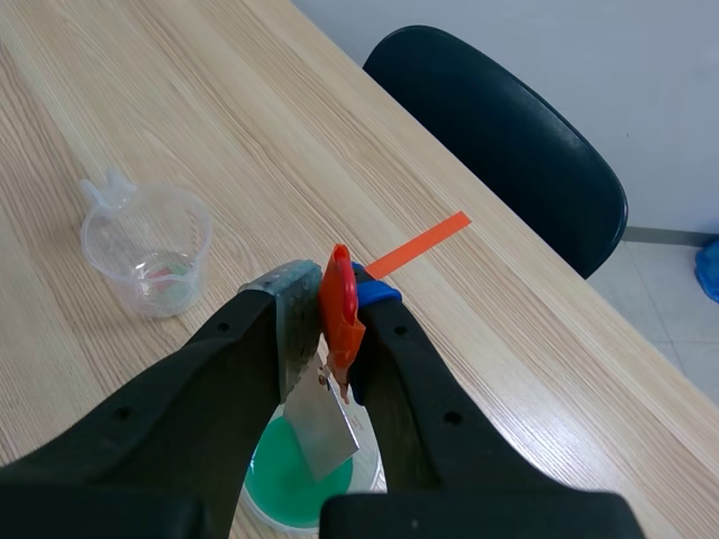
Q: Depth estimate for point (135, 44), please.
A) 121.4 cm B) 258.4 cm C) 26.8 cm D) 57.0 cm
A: D
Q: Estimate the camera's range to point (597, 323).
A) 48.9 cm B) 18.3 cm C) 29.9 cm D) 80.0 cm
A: A
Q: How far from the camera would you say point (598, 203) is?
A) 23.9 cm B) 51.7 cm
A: B
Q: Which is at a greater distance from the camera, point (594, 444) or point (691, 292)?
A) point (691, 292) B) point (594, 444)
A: A
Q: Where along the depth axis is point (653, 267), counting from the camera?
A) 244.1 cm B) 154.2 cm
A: B
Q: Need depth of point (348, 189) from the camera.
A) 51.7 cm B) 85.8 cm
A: A
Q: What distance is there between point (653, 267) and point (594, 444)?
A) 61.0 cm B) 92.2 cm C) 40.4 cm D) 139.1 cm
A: D
